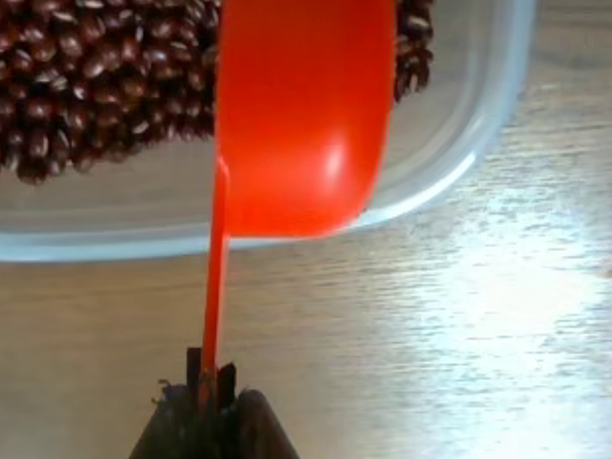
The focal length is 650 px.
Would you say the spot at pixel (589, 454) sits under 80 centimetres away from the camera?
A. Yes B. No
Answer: A.
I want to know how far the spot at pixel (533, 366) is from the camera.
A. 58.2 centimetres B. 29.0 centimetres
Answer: B.
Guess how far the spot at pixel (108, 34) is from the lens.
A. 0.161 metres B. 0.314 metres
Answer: A.
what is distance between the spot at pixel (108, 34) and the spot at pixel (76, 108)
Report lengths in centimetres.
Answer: 2.2 centimetres
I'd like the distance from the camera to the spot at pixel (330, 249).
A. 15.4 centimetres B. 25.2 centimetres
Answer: B.
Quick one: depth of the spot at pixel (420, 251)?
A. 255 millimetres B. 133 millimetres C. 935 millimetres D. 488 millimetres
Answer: A.
